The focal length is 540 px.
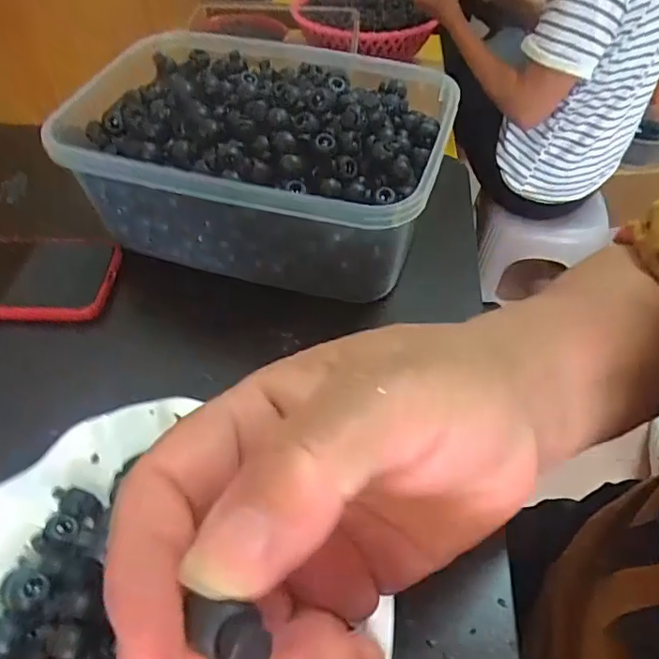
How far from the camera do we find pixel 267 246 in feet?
1.105

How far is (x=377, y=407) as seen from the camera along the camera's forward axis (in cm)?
11.9

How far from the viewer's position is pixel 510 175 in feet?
3.286

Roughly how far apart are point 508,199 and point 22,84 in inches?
33.03

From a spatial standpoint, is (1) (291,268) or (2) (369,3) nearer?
(1) (291,268)

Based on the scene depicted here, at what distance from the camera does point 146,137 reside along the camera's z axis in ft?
1.070

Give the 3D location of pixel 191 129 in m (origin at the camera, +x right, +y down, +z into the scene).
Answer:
(-0.083, -0.120, 0.327)

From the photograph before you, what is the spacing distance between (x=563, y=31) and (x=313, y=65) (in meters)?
0.532

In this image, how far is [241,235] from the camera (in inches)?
13.21

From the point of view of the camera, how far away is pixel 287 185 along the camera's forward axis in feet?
0.983

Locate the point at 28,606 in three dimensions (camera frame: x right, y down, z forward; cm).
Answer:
(-11.9, 11.0, 21.6)

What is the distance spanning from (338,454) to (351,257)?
22.7cm

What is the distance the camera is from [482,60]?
889 millimetres

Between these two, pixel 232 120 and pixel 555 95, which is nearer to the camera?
pixel 232 120

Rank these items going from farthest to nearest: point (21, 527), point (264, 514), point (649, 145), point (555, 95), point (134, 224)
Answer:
1. point (649, 145)
2. point (555, 95)
3. point (134, 224)
4. point (21, 527)
5. point (264, 514)

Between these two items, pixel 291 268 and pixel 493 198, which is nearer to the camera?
pixel 291 268

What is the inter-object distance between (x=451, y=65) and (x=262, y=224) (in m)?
0.920

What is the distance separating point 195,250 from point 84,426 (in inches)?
5.43

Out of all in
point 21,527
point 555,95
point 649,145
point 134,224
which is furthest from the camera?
point 649,145

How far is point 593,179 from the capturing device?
39.41 inches

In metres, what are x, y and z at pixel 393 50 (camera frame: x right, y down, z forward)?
(0.115, -0.498, 0.972)

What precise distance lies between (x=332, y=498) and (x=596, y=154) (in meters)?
1.007

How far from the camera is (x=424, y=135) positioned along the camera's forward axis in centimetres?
36.0
